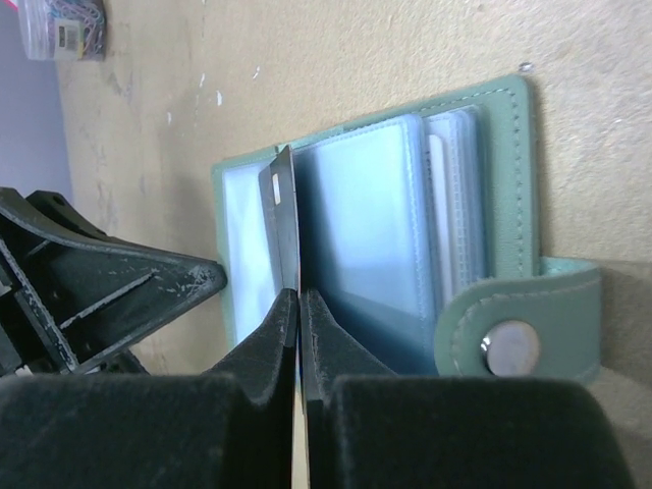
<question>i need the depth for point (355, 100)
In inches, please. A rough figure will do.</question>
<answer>about 6 inches</answer>
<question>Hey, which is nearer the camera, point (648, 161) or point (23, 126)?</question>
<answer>point (648, 161)</answer>
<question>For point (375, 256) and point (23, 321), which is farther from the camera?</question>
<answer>point (23, 321)</answer>
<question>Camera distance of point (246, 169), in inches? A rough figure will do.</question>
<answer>about 7 inches</answer>
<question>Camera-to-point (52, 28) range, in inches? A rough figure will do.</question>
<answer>about 13 inches</answer>
